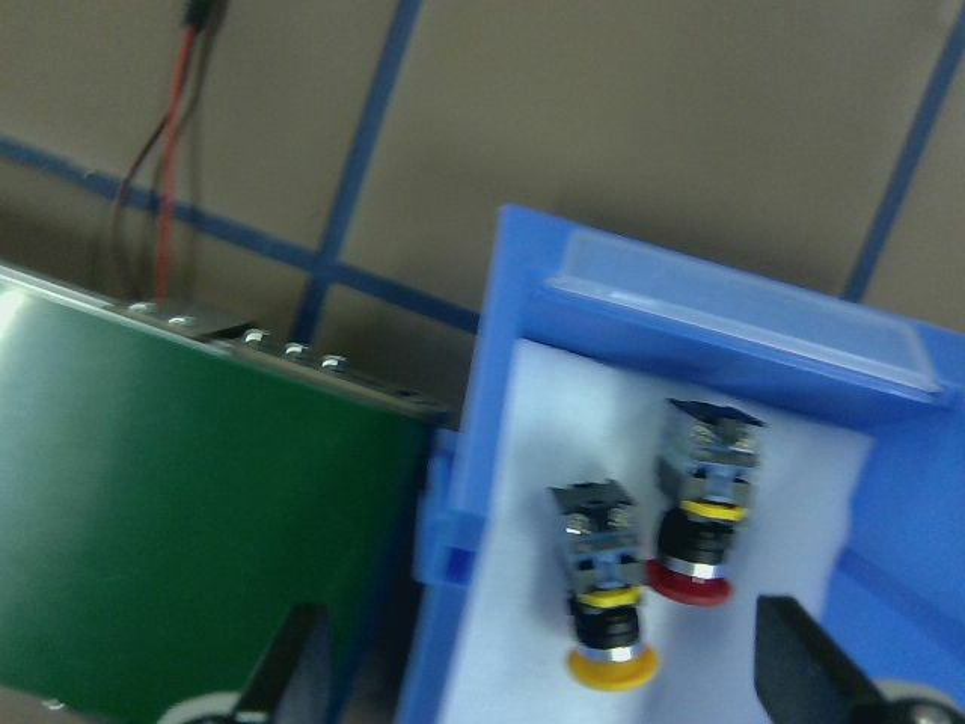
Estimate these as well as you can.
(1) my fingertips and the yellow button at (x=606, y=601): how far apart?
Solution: Approx. 0.121 m.
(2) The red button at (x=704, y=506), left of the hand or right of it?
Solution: Right.
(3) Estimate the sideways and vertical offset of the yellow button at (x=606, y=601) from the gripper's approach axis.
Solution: Right by 0.034 m, down by 0.044 m.
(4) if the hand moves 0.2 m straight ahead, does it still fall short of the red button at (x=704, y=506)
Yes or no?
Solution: No.
